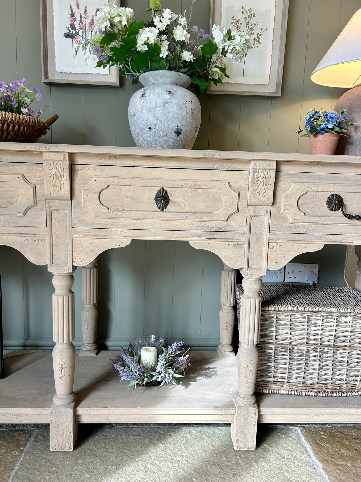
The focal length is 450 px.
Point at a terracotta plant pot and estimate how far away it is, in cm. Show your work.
Location: (323, 143)
Endpoints: (309, 145), (338, 141)
Span in pixels = √((338 − 309)² + (145 − 141)²) = 29 px
True span ≈ 9.3 cm
Depth = focal length × true span ÷ span in pixels = 450 × 9.3 ÷ 29 = 144.3 cm
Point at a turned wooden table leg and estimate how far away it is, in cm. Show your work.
Location: (63, 365)
Endpoints: (63, 274), (63, 449)
Span in pixels = 449 − 274 = 175 px
True span ≈ 54.4 cm
Depth = focal length × true span ÷ span in pixels = 450 × 54.4 ÷ 175 = 139.9 cm
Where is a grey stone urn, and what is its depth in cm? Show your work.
Location: (164, 112)
Endpoints: (162, 70), (167, 148)
Span in pixels = √((167 − 162)² + (148 − 70)²) = 78 px
True span ≈ 25.1 cm
Depth = focal length × true span ÷ span in pixels = 450 × 25.1 ÷ 78 = 144.8 cm
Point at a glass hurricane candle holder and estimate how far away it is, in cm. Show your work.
Location: (149, 343)
Endpoints: (134, 343), (164, 342)
Span in pixels = √((164 − 134)² + (343 − 342)²) = 30 px
True span ≈ 10.9 cm
Depth = focal length × true span ÷ span in pixels = 450 × 10.9 ÷ 30 = 163.5 cm
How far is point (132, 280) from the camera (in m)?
1.88
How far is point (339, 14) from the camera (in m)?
1.75
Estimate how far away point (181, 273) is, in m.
1.89
